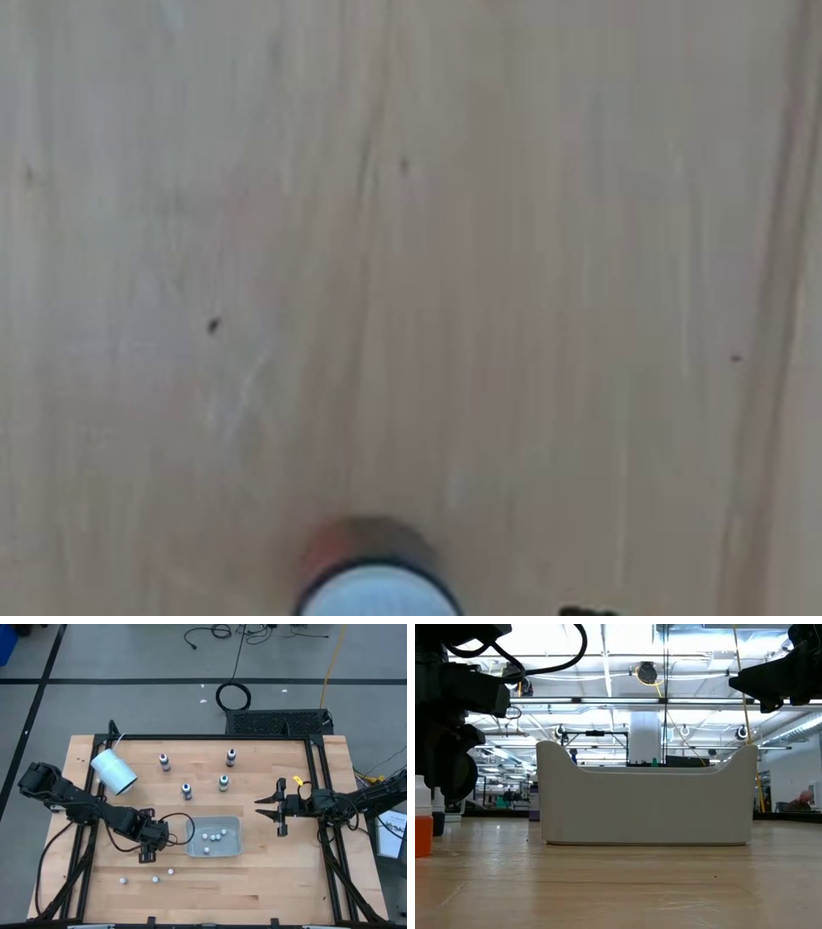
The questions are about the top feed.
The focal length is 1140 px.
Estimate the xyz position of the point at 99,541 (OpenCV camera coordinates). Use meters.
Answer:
(-0.038, 0.029, 0.134)

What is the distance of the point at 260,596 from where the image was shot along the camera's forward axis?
0.446 ft

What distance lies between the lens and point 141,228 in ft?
0.441

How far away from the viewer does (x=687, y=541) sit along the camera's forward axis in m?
0.141

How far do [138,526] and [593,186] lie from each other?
6.8 centimetres

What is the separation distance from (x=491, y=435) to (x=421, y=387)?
10mm

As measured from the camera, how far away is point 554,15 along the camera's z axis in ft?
0.456

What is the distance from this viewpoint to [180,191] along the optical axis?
0.442 ft

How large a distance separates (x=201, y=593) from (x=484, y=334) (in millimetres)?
47

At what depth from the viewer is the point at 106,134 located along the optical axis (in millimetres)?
134

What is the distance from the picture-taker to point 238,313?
0.136 m

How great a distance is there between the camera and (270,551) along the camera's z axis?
13.6 cm

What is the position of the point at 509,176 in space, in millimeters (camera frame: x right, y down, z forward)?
(11, -15, 139)

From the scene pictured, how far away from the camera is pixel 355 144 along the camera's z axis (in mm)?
137

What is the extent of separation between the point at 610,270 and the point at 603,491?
2.6cm

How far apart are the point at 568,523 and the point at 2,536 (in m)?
0.070

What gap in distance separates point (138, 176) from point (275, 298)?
22 millimetres

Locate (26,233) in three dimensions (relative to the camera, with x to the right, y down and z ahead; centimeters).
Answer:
(-4.6, -0.9, 13.3)
